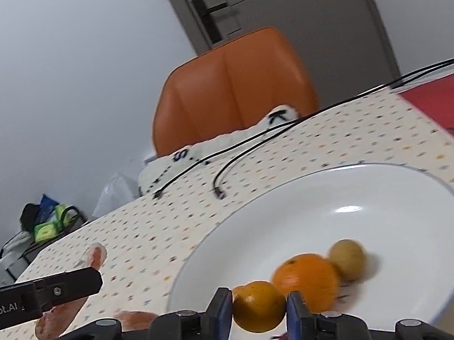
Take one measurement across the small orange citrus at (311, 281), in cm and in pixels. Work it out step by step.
Actual span ≈ 3.8 cm
Edge pixels: (283, 263), (335, 296)
Apparent span = √((335 - 283)² + (296 - 263)²) = 62 px
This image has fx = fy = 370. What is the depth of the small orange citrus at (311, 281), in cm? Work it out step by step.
Depth = focal length · actual span / apparent span = 370 · 3.8 / 62 = 22.7 cm
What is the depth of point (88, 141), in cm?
175.9
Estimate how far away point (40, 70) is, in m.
1.552
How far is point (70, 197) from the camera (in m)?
1.894
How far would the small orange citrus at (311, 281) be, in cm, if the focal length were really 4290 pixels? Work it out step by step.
Depth = focal length · actual span / apparent span = 4290 · 3.8 / 62 = 262.9 cm
